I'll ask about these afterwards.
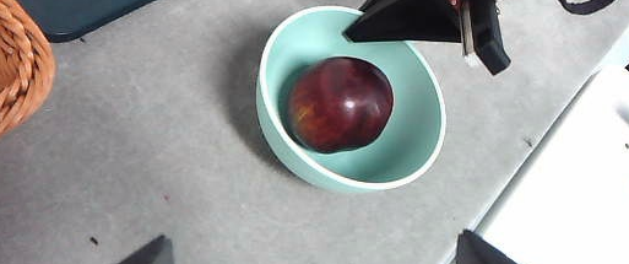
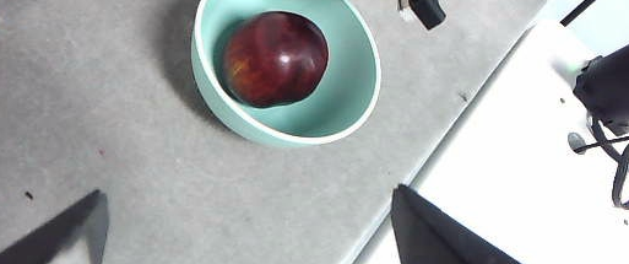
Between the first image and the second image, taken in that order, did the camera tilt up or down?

down

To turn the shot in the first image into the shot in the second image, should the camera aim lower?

yes

